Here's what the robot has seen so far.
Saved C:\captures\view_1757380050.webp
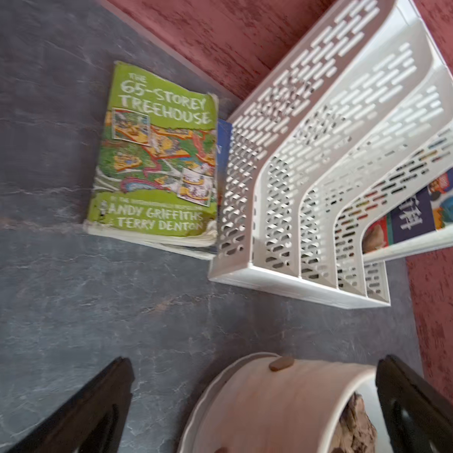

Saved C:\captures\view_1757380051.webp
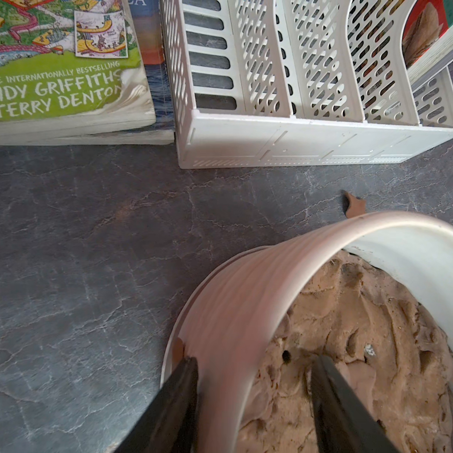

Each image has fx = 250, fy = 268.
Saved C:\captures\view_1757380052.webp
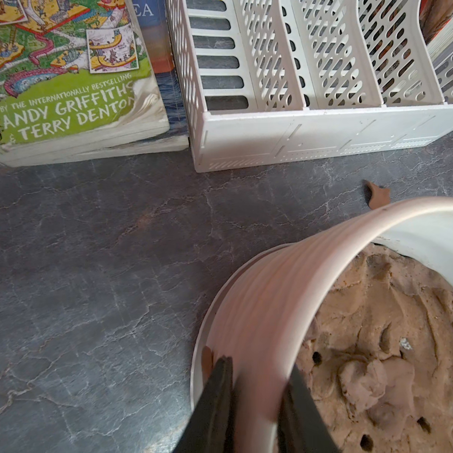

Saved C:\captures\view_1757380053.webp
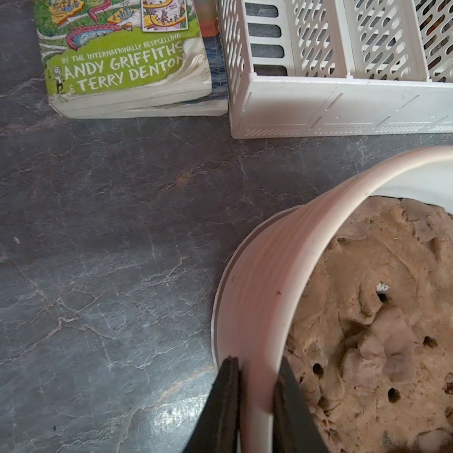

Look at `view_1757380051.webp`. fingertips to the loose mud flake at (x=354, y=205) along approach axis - 246 mm
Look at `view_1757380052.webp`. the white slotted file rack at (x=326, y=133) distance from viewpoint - 243 mm
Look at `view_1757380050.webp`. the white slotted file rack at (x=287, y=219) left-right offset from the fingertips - right: 48 mm
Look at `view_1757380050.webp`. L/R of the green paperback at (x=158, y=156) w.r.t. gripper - left
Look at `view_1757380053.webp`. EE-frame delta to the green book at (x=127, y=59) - left: 106 mm / up: 108 mm / forward: 184 mm
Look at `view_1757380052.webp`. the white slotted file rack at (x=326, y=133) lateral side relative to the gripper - right
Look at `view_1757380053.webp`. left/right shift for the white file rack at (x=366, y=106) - right: 106 mm
